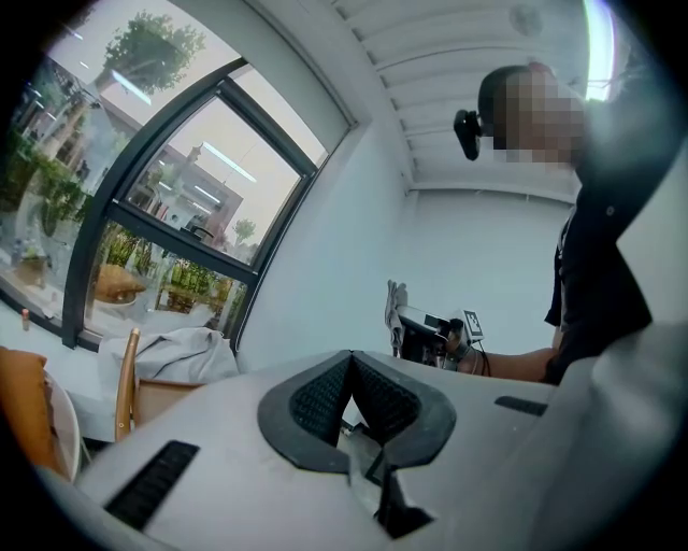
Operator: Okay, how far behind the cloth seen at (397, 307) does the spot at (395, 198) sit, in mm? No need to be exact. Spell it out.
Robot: one thousand three hundred twenty-five millimetres
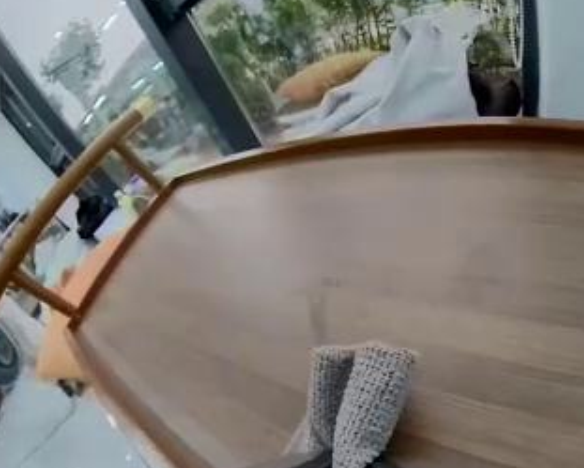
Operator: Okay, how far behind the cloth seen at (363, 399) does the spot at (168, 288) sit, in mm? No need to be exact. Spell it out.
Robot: one hundred eighty-four millimetres
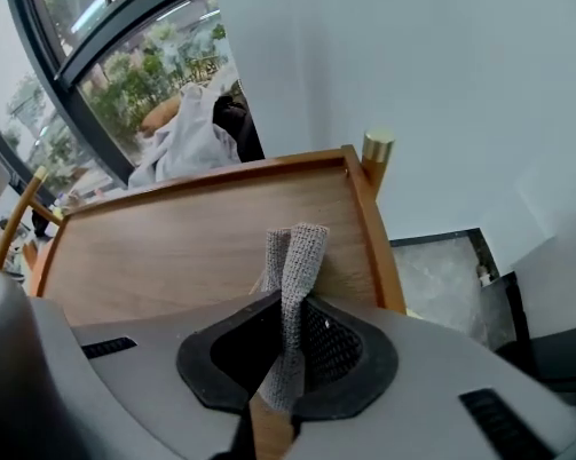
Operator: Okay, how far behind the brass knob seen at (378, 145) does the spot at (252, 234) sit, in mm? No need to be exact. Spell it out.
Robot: thirty-seven millimetres
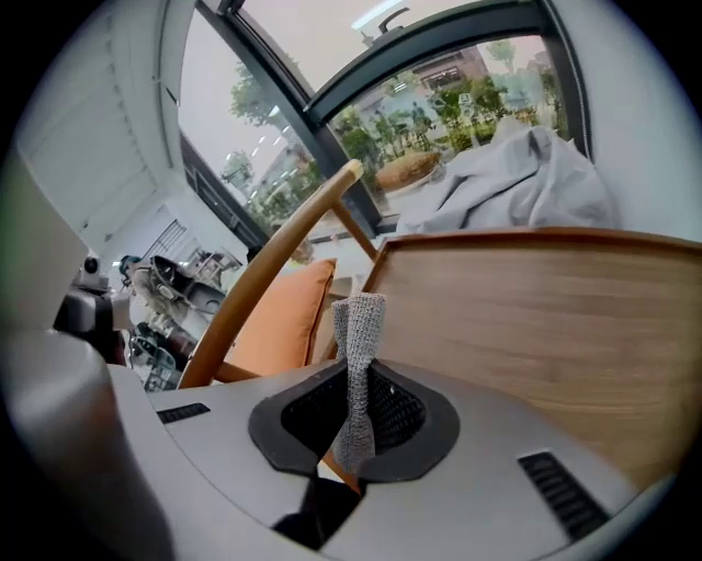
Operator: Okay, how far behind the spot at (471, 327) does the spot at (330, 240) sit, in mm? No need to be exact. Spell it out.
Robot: one thousand forty-nine millimetres
